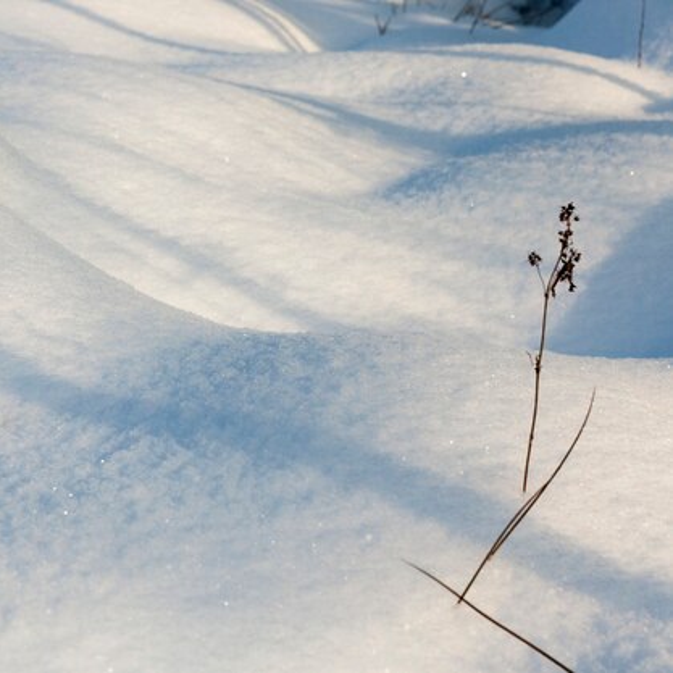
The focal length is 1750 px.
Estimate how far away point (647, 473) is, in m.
1.67
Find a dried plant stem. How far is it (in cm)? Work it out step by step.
Pixel: (539, 367)
Opposite edges: (525, 491), (559, 257)
Span in pixels = sqrt((559 - 525)^2 + (491 - 257)^2) = 236 px
Actual span ≈ 22.4 cm
Depth = focal length * actual span / span in pixels = 1750 * 22.4 / 236 = 166.1 cm
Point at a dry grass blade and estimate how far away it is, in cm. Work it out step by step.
Pixel: (528, 502)
Opposite edges: (460, 601), (594, 389)
Span in pixels = sqrt((594 - 460)^2 + (601 - 389)^2) = 251 px
Actual span ≈ 22.3 cm
Depth = focal length * actual span / span in pixels = 1750 * 22.3 / 251 = 155.5 cm
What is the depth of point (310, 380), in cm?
178.7
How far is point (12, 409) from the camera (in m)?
1.78
